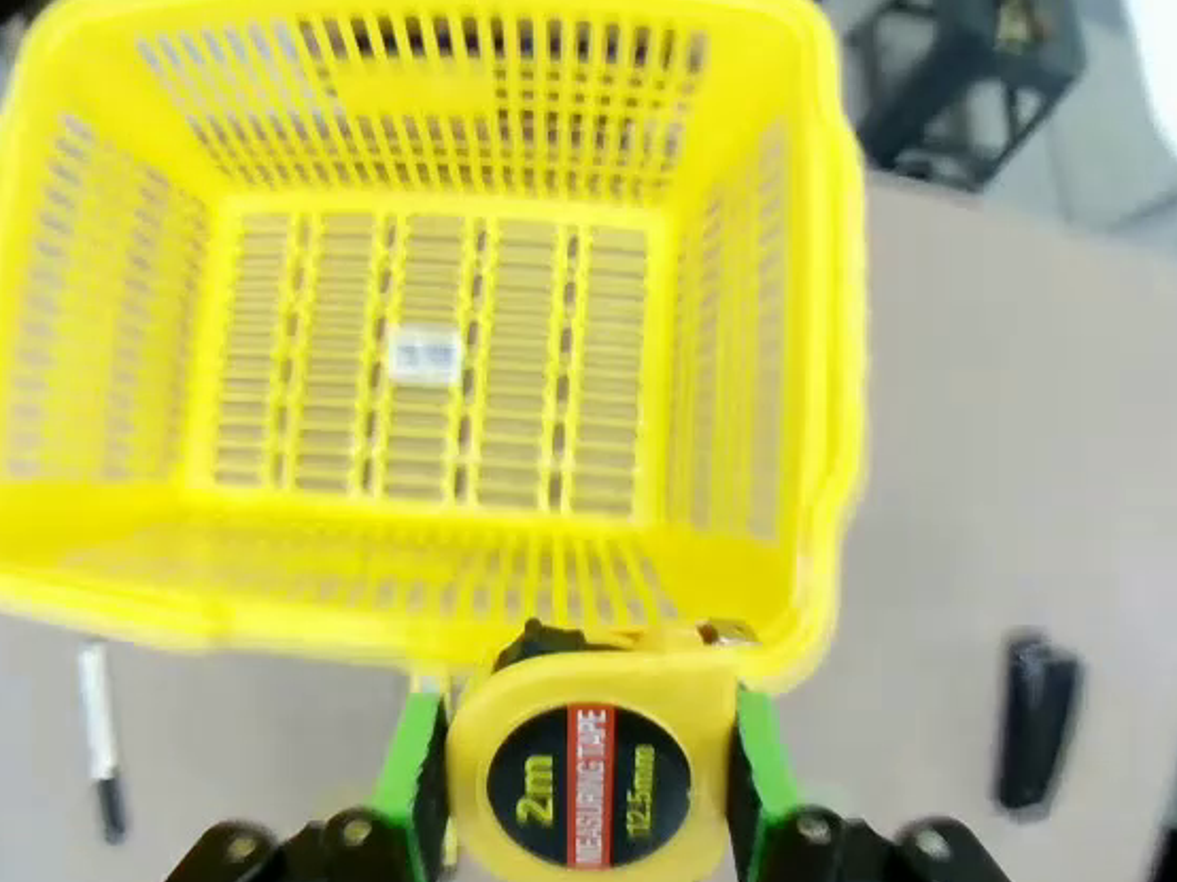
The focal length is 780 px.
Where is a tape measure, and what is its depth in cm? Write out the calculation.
Location: (583, 768)
Edge pixels: (446, 755), (726, 770)
Size in pixels = sqrt((726 - 446)^2 + (770 - 755)^2) = 280 px
True size ≈ 4.8 cm
Distance = focal length * true size / size in pixels = 780 * 4.8 / 280 = 13.4 cm
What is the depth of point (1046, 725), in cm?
40.7
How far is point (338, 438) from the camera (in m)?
0.428
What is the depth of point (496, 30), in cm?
28.8
